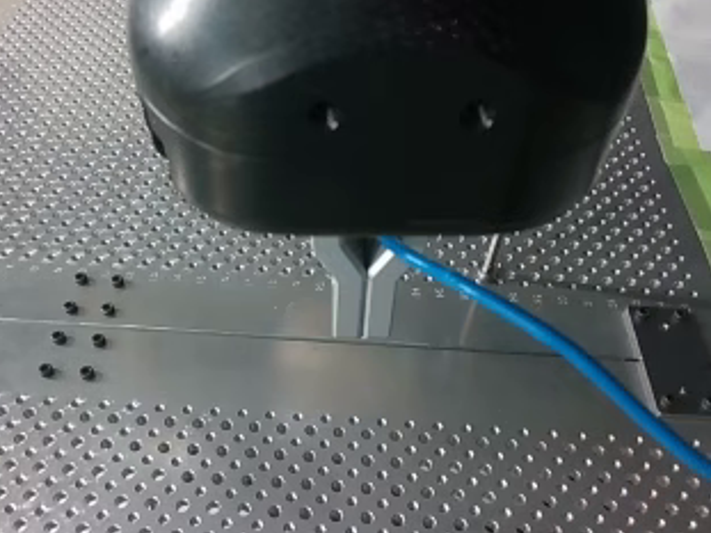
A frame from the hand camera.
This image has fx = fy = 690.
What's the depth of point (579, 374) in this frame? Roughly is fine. 54 cm
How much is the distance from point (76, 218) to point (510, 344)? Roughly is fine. 39 cm
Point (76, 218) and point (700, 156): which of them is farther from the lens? point (700, 156)
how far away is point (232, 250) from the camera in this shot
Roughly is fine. 60 cm
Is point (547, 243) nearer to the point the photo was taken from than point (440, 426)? no
